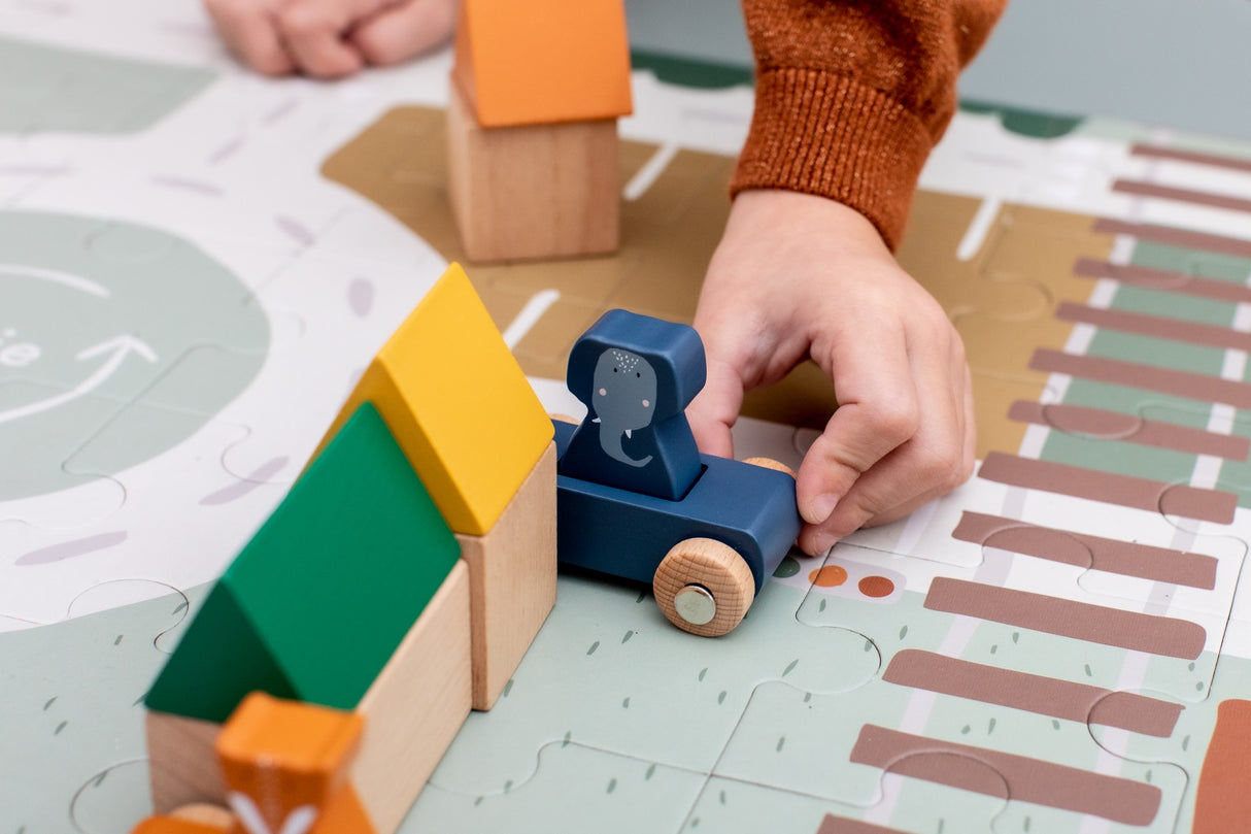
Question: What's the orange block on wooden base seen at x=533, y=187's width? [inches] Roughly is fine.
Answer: 2 in

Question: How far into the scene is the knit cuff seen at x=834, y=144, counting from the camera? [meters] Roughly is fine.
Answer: 0.61 m

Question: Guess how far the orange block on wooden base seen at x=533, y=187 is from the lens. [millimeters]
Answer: 685 mm

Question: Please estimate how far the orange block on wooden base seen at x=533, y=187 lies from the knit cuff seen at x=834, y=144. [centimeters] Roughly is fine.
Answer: 11 cm

